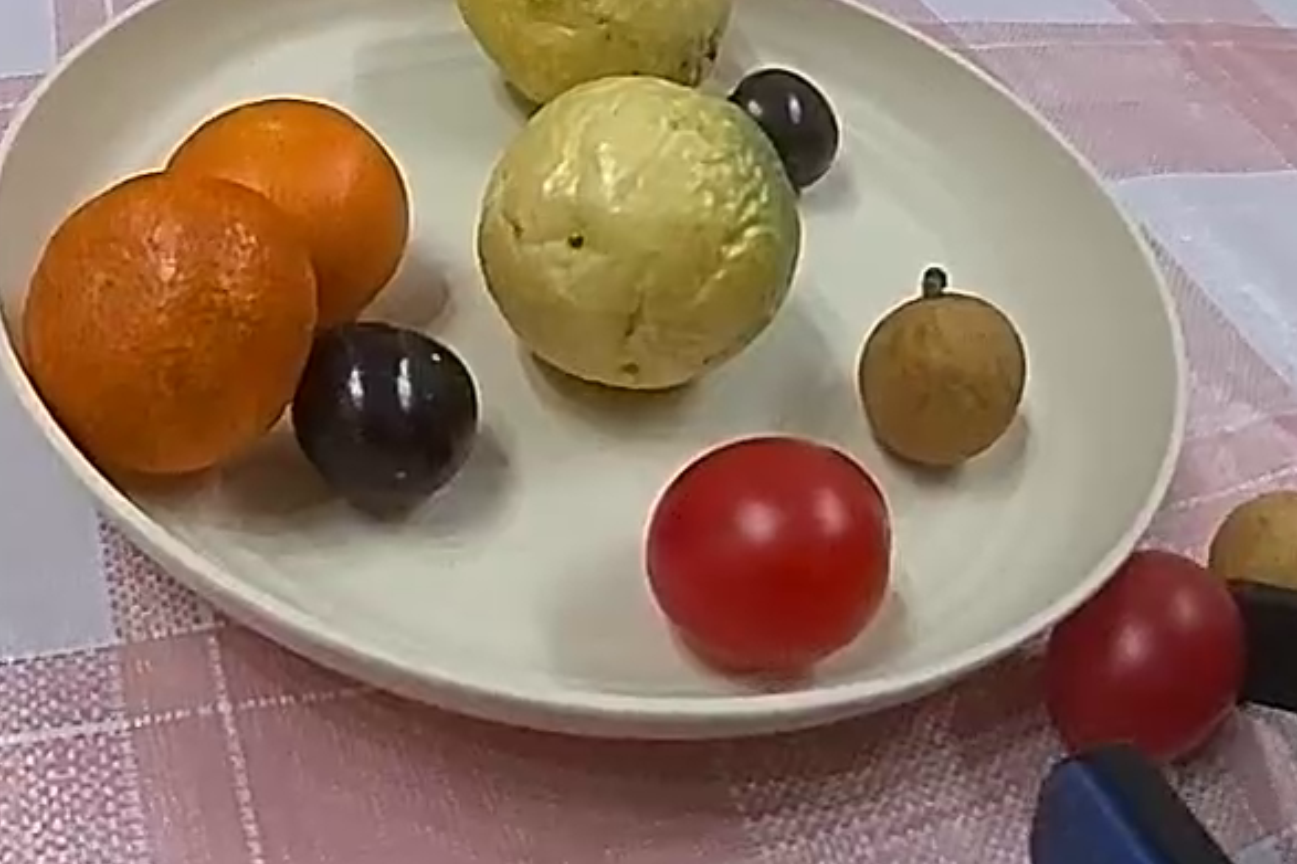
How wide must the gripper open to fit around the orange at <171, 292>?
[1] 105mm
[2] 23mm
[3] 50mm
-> 3
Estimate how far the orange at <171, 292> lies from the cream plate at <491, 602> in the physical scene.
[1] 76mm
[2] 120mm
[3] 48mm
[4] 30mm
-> 1
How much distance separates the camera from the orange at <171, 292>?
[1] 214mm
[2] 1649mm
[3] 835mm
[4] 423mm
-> 1
